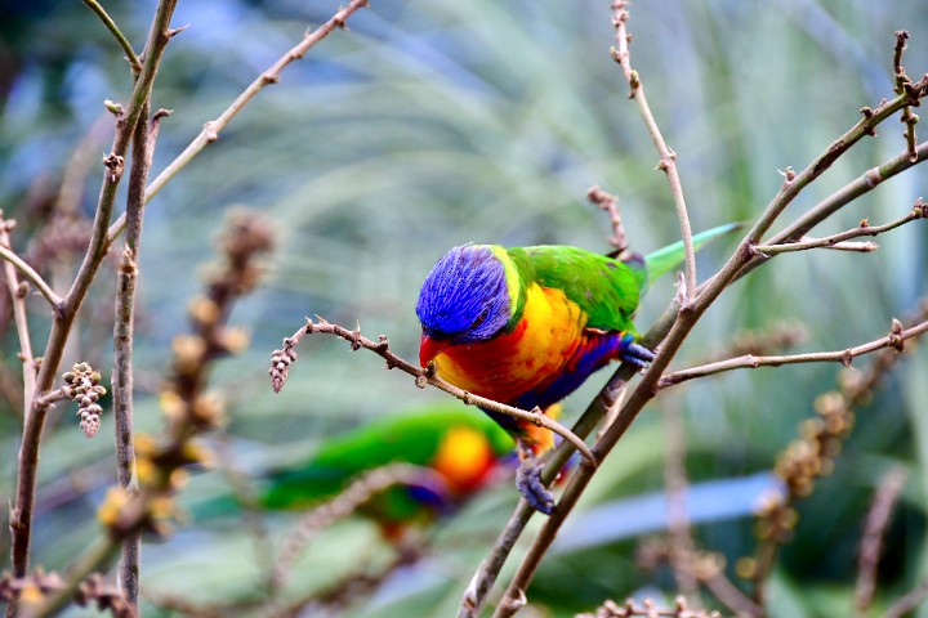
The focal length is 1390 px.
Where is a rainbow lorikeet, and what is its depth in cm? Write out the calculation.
Position in the image: (535, 327)
Edges: (440, 374), (734, 227)
Size in the image = sqrt((734 - 440)^2 + (374 - 227)^2) = 329 px
Real size ≈ 17.2 cm
Depth = focal length * real size / size in the image = 1390 * 17.2 / 329 = 72.7 cm
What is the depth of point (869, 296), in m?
1.302
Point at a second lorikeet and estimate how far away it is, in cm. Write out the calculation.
Position in the image: (382, 444)
Edges: (193, 509), (513, 444)
Size in the image = sqrt((513 - 193)^2 + (509 - 444)^2) = 327 px
Real size ≈ 27.4 cm
Depth = focal length * real size / size in the image = 1390 * 27.4 / 327 = 116.5 cm
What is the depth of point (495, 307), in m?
0.689
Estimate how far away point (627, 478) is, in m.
1.232
